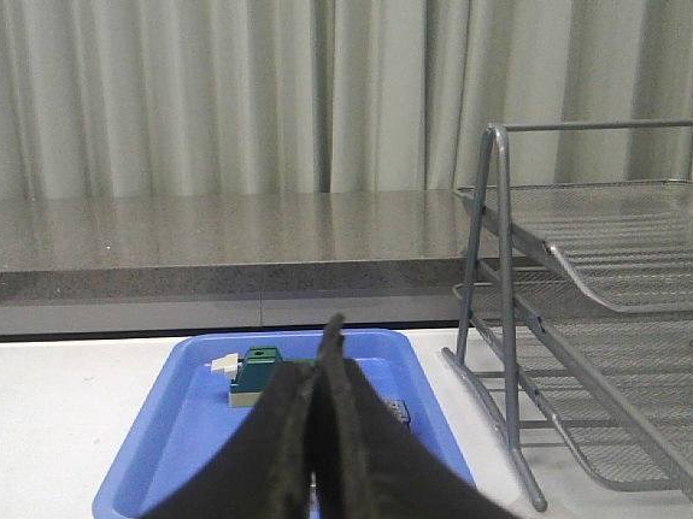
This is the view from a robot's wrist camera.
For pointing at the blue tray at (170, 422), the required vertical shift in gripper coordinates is down.
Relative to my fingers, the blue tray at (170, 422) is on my left.
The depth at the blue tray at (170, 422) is 53.0cm.
